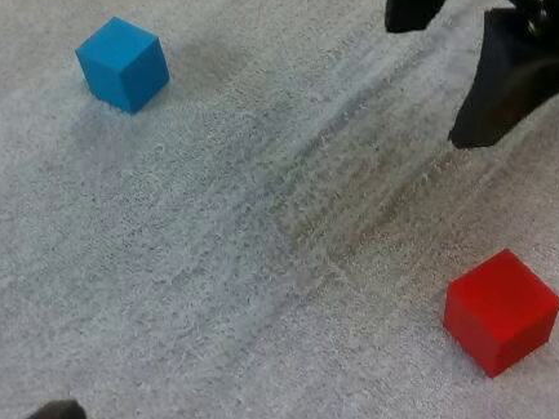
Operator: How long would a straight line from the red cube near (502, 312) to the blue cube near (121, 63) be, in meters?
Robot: It's about 0.285 m.
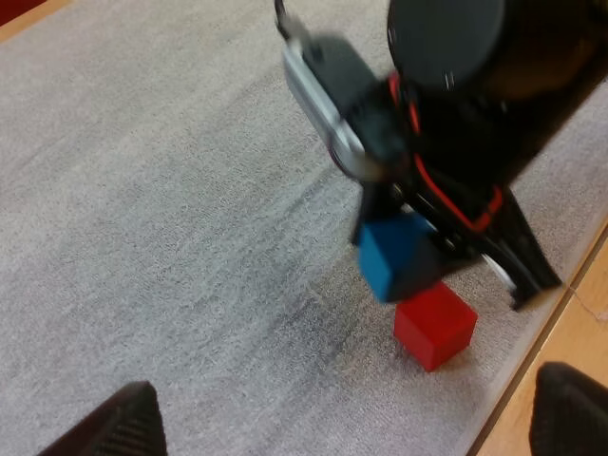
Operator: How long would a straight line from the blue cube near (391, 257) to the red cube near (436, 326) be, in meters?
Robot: It's about 0.073 m.
